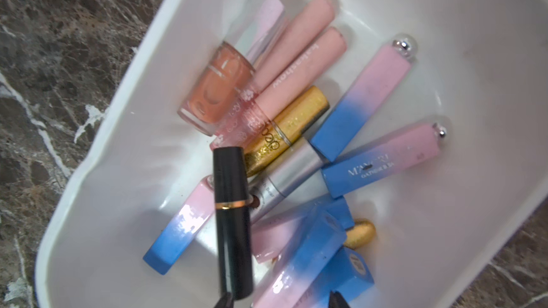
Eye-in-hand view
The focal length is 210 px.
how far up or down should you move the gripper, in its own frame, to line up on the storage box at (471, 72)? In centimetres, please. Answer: You'd move 7.8 centimetres up.
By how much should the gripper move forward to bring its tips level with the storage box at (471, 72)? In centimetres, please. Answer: Estimated 6.3 centimetres.
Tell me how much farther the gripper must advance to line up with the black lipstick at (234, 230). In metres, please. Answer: About 0.027 metres.
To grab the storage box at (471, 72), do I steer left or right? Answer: Easy: right.
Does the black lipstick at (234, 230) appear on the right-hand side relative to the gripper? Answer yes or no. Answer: no
